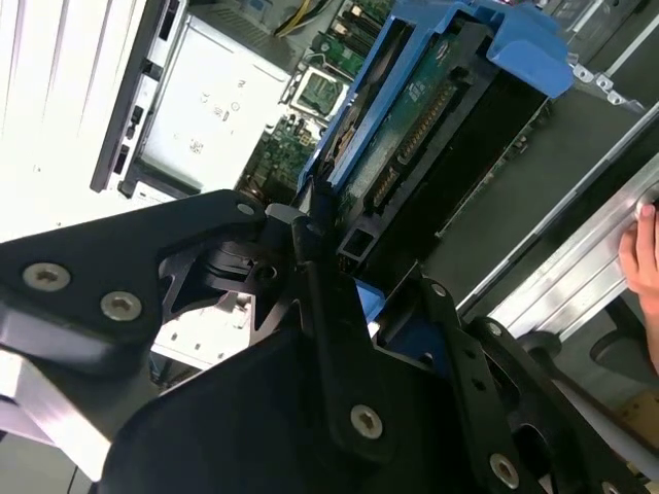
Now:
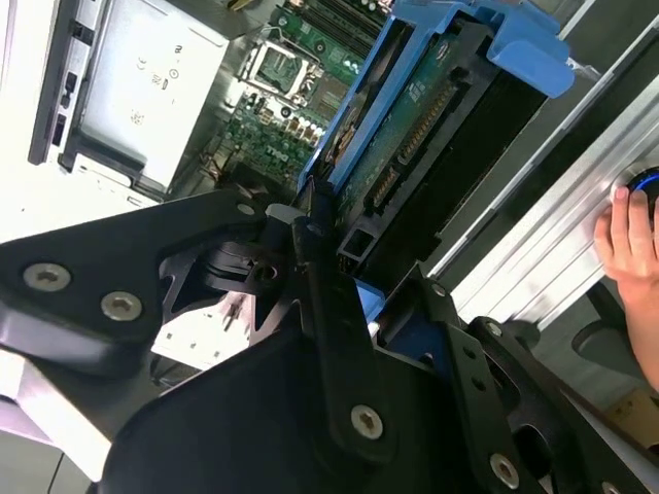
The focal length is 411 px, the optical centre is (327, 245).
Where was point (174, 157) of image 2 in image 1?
[228, 184]
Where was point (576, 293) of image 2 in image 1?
[597, 306]
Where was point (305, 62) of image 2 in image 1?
[345, 86]
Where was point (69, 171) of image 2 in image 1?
[128, 197]
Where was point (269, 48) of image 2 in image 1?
[312, 74]
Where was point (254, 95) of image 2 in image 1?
[293, 116]
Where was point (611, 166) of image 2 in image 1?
[636, 184]
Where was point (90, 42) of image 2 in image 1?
[158, 78]
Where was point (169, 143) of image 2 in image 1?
[225, 171]
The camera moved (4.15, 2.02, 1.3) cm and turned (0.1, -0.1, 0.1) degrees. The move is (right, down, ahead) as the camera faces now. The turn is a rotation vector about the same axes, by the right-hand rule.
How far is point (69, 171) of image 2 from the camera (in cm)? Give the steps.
Match in image 1: (128, 197)
Lens distortion: small
Corrected for the turn = (128, 197) rotated by (-0.1, 0.1, -0.1) degrees = (129, 198)
Shift in x = 129 - 69 = 60 px
Pixels from centre = 129 - 327 = -198 px
Depth = (focal length * move right - pixels from centre * move ahead) / shift = (411 * 4.15 - (-198) * 1.3) / 60 = (1705.65 - (-257.4)) / 60 = 1963.05 / 60 = 32.7 cm
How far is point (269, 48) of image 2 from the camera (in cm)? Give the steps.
Match in image 1: (312, 74)
Lens distortion: small
Corrected for the turn = (312, 74) rotated by (-0.1, 0.1, -0.1) degrees = (312, 75)
Shift in x = 312 - 269 = 43 px
Pixels from centre = 312 - 327 = -15 px
Depth = (focal length * move right - pixels from centre * move ahead) / shift = (411 * 4.15 - (-15) * 1.3) / 43 = (1705.65 - (-19.5)) / 43 = 1725.15 / 43 = 40.1 cm
